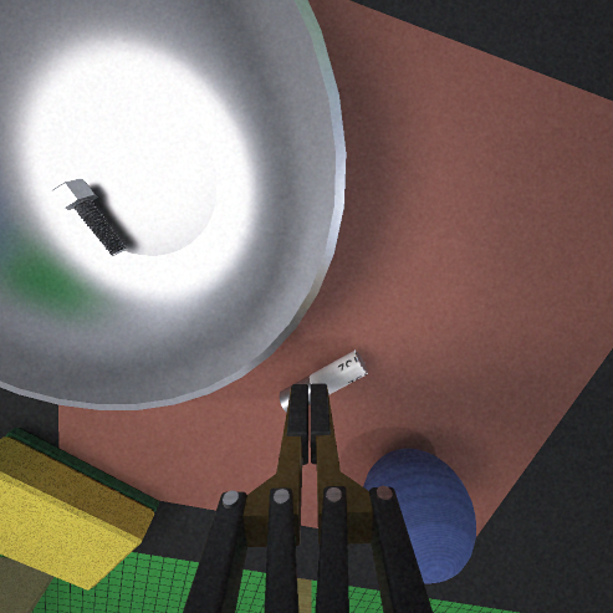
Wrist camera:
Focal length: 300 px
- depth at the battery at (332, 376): 162 mm
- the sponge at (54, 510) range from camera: 184 mm
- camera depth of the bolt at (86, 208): 129 mm
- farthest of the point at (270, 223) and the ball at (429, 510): The ball at (429, 510)
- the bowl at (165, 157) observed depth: 129 mm
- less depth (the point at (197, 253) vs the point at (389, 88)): The point at (389, 88)
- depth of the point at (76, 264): 145 mm
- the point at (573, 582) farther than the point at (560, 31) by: 147 mm
